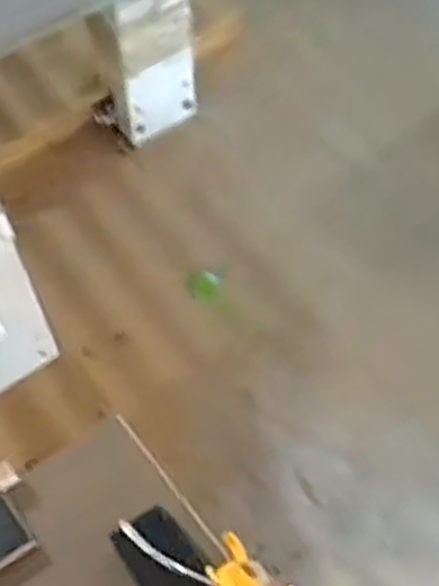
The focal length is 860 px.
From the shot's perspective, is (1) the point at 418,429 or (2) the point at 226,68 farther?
(2) the point at 226,68

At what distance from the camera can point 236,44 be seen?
2.198m

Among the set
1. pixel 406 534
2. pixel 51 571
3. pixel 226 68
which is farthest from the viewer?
pixel 226 68

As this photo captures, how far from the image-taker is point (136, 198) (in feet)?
6.840

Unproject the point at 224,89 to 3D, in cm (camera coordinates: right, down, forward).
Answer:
(1.6, -51.9, 226.3)

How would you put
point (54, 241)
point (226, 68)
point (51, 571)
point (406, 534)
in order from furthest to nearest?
point (226, 68), point (54, 241), point (406, 534), point (51, 571)

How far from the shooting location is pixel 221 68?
2236 millimetres

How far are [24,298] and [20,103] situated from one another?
0.991 metres

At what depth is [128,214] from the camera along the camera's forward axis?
210.3 cm

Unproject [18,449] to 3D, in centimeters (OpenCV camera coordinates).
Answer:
(-40.5, 31.7, 175.6)

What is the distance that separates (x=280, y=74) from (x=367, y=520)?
1225 mm

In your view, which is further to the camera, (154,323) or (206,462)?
(154,323)

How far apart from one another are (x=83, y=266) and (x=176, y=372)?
31.3 cm

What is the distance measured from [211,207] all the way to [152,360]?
45.3 cm

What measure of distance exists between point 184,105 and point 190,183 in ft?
0.699

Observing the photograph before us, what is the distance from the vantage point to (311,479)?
168.2cm

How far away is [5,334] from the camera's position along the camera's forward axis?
3.916 feet

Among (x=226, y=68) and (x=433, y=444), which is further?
(x=226, y=68)

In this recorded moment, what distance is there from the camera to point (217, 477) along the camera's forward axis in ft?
5.452

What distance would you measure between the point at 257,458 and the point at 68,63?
3.203 feet

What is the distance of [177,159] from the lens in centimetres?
208.7

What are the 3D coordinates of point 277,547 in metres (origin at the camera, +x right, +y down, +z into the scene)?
(0.113, 0.496, 1.654)

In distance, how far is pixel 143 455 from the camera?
31.77 inches
